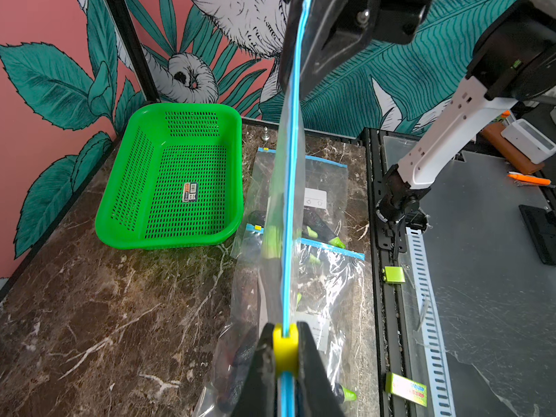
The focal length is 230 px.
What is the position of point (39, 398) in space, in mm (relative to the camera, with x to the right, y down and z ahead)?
(-372, 278, 389)

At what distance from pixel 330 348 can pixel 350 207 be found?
31.0cm

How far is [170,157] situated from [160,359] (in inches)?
17.68

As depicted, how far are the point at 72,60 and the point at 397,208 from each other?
0.810 m

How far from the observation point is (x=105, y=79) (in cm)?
64.7

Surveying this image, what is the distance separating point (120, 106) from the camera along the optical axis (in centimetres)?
71.3

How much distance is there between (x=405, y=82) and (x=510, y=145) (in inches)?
17.11

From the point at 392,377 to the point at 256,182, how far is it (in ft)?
1.560

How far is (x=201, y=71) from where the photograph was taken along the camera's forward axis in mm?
725

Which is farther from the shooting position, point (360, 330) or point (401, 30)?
point (360, 330)

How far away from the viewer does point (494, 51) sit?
27.5 cm

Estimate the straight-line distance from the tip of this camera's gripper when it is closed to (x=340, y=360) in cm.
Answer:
41.2

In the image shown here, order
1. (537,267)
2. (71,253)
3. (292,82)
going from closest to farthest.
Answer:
(292,82) < (71,253) < (537,267)

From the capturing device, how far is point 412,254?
1.797ft

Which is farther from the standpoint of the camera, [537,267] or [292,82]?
[537,267]

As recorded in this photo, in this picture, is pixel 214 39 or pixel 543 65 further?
pixel 214 39

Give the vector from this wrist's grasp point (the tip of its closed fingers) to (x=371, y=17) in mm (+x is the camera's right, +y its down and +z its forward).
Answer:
(49, -148, 30)

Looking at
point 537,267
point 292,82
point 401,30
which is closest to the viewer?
point 292,82

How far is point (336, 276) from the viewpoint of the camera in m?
0.496

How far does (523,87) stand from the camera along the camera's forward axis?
0.257 m

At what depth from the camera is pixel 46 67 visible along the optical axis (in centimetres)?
50.4

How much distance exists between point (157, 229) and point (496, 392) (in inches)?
28.82

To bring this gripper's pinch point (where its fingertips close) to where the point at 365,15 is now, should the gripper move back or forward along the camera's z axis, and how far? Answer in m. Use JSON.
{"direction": "forward", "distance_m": 0.026}

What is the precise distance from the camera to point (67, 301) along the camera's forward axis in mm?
460

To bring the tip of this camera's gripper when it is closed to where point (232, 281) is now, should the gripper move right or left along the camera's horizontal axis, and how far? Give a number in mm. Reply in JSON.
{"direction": "left", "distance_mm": 98}

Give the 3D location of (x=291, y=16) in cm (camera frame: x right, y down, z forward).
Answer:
(0.6, -8.0, 10.2)

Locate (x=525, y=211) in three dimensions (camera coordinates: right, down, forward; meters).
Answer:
(0.693, 0.007, 0.623)
